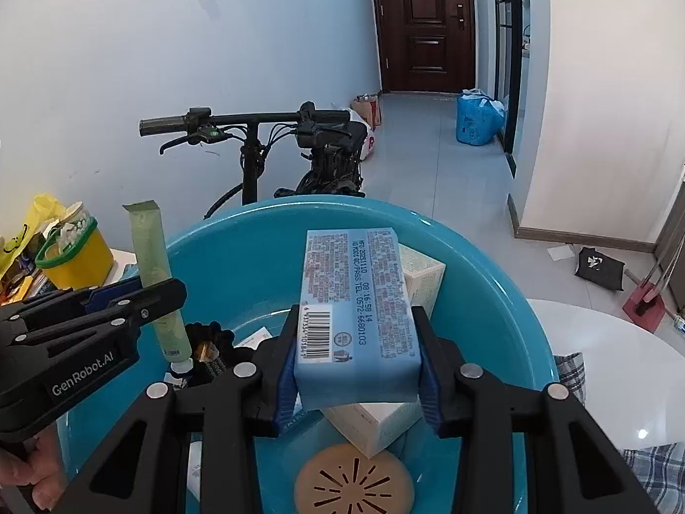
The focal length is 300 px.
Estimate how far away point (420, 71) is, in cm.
327.4
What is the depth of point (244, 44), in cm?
106.3
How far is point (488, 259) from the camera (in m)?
0.193
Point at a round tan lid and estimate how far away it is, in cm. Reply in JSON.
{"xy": [361, 486], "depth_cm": 14.9}
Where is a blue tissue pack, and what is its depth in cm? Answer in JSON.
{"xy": [359, 354], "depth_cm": 9.0}
